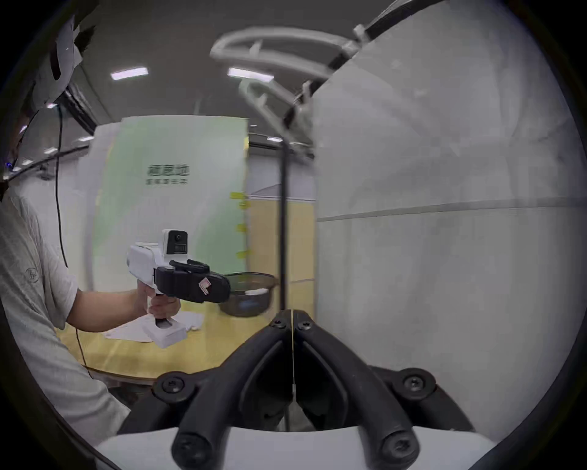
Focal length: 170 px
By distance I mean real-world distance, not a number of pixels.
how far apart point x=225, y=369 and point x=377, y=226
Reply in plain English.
roughly 19.5 inches
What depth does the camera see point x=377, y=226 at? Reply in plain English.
It's about 18.1 inches away.
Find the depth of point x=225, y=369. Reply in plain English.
Looks like 1.9 inches.
